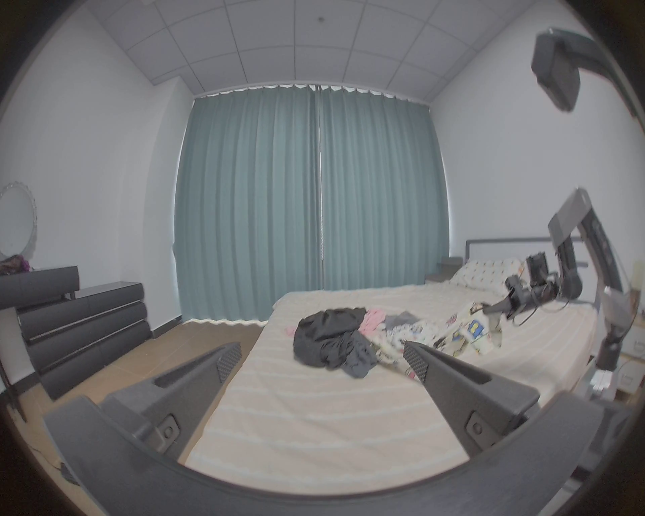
Need depth of the surface at (280, 245) from the camera. Use a full sentence.
In this image, the depth of the surface at (280, 245) is roughly 1.8 metres.
how far apart the surface at (478, 235) and the surface at (303, 308)
Use a full sentence.
The distance of the surface at (478, 235) from the surface at (303, 308) is about 1.9 metres.
Need depth of the surface at (230, 308) from the camera. Use a full sentence.
In camera coordinates, the surface at (230, 308) has a depth of 1.8 metres.
Depth of the surface at (478, 235) from the viewer? Use a full sentence.
The z-distance from the camera to the surface at (478, 235) is 1.5 metres.
In this picture, how far from the camera is the surface at (294, 167)? Use a full sentence.
The surface at (294, 167) lies at roughly 1.7 metres from the camera.
what is distance between the surface at (280, 245) and the surface at (230, 308)
Use a full sentence.
From the surface at (280, 245) to the surface at (230, 308) it is 0.9 metres.
I need to know which is nearer the camera, the surface at (303, 308) or the surface at (179, 314). Use a full sentence.
Comparing how far the surface at (303, 308) and the surface at (179, 314) are from the camera, the nearer is the surface at (303, 308).
Tell me the distance from the camera to the surface at (180, 176). Use a full sentence.
The surface at (180, 176) lies at roughly 1.6 metres from the camera.
